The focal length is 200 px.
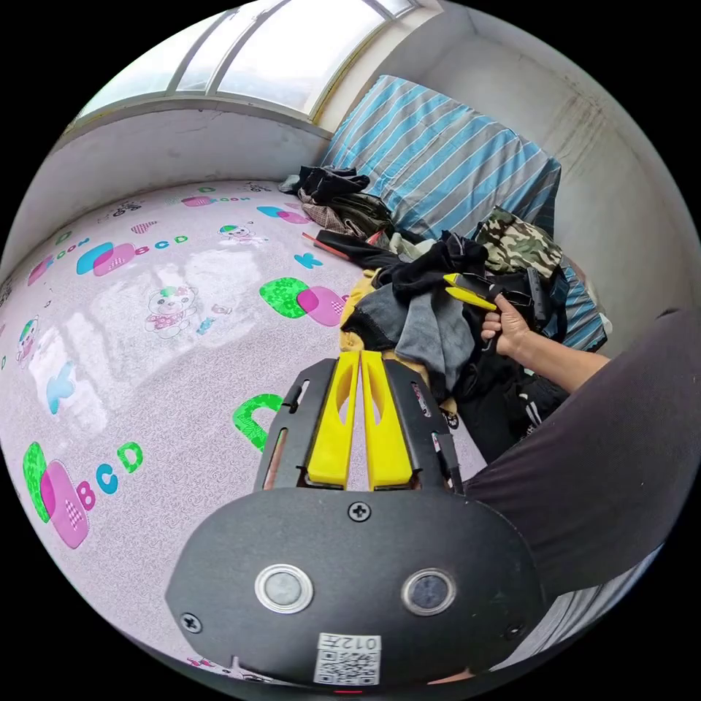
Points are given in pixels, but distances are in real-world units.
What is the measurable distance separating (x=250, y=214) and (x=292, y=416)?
0.810 m

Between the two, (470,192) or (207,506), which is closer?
(207,506)

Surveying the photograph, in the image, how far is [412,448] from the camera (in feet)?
0.227

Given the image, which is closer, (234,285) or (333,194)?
(234,285)

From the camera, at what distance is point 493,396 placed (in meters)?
0.452

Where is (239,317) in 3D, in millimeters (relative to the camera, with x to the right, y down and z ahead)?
(-209, -70, 340)

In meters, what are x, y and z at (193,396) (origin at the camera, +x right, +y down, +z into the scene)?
(-0.221, 0.058, 0.229)

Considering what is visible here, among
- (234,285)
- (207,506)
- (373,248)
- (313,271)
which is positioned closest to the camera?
(207,506)

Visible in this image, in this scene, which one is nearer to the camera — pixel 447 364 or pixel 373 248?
pixel 447 364

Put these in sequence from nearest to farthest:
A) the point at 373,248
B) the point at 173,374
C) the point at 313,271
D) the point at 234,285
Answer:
the point at 173,374 → the point at 234,285 → the point at 313,271 → the point at 373,248

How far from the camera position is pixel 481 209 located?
2.314 feet

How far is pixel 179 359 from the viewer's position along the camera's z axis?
244 millimetres

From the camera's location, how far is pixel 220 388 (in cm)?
25.6

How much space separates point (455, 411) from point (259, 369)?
1.384 feet

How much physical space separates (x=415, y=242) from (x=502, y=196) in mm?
516

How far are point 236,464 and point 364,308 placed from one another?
35.5 centimetres

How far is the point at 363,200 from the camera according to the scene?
705 mm

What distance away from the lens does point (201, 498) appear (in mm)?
163

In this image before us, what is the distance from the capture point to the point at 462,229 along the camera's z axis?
80.3 cm

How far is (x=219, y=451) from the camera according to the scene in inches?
8.21

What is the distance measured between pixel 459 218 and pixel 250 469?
3.846ft

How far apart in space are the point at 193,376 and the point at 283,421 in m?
0.263

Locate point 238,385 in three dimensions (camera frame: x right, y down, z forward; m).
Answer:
(-0.169, 0.045, 0.272)
